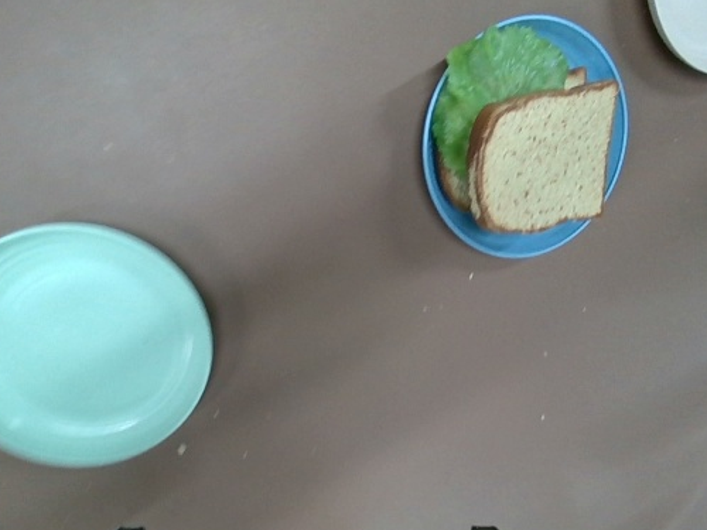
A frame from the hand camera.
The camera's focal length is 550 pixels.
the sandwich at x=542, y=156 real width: 14.8 cm
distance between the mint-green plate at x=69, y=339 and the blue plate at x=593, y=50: 49.7 cm
